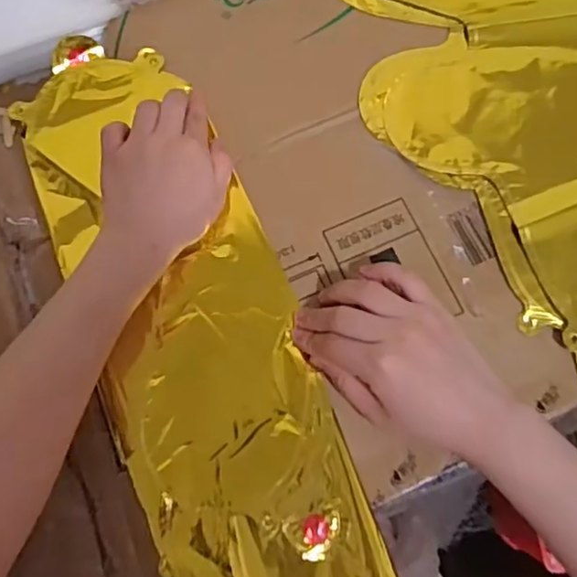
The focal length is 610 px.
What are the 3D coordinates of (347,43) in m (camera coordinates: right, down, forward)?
(0.048, -0.202, 0.468)

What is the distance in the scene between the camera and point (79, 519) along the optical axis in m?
0.408

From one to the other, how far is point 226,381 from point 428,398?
128 mm

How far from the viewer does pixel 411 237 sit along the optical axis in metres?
0.438

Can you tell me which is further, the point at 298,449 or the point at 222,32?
the point at 222,32

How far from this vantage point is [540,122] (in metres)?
0.453

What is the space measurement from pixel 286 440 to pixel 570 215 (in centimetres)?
25.1

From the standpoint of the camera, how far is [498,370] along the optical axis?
1.384 feet

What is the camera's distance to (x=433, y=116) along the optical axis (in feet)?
1.488

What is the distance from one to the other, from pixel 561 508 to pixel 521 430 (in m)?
0.043

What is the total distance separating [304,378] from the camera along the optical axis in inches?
16.43

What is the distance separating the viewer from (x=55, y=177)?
17.23 inches

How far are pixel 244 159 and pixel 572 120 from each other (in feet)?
0.828

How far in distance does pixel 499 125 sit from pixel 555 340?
159 mm

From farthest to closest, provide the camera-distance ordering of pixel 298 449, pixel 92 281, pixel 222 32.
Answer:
pixel 222 32 > pixel 298 449 > pixel 92 281

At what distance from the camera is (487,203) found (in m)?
0.442

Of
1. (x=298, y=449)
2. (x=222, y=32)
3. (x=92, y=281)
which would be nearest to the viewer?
(x=92, y=281)

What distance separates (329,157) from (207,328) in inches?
6.04

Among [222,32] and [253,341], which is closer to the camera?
[253,341]

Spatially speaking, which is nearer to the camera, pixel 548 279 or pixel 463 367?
pixel 463 367

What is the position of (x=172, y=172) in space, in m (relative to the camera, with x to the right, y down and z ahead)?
(-0.078, -0.081, 0.399)

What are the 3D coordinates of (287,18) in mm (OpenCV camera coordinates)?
(-1, -228, 474)

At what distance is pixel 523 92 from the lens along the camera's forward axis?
0.461 m
